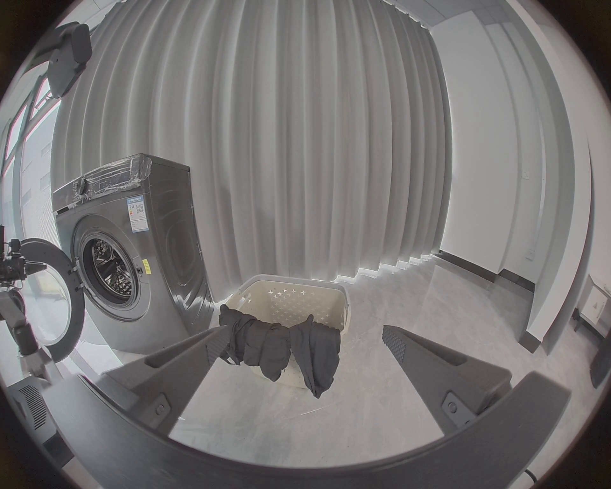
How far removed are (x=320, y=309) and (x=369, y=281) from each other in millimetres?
749

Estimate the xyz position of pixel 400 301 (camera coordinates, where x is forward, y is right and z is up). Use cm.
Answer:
(98.8, 63.9, -38.6)

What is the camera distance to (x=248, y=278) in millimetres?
1005

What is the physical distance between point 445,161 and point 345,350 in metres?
1.951

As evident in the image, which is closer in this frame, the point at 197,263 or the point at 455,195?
the point at 197,263

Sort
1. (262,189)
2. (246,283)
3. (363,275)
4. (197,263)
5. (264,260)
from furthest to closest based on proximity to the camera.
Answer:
(363,275) > (264,260) > (262,189) > (197,263) > (246,283)

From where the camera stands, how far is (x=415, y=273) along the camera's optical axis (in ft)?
4.368

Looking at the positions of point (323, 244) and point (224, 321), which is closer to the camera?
point (224, 321)

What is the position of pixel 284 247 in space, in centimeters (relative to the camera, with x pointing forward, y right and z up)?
(101.6, -13.6, -2.1)

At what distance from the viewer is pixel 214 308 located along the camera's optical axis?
2.978 feet

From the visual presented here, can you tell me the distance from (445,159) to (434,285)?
4.228 ft

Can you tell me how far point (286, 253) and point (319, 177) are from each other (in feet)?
1.714

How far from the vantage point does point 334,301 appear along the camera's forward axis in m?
0.611

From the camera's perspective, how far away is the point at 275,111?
2.363 ft

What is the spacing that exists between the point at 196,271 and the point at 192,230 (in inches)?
8.21

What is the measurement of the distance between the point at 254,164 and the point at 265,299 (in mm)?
720

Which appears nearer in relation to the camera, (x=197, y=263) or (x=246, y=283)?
(x=246, y=283)

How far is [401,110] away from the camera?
95.6 cm

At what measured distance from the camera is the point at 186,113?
0.594m

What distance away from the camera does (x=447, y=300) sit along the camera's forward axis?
0.928 meters

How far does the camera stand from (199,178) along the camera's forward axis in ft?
2.412

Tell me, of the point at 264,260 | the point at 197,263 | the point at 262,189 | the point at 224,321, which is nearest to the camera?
the point at 224,321

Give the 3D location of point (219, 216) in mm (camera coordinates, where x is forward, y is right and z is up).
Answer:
(888, -506, 158)
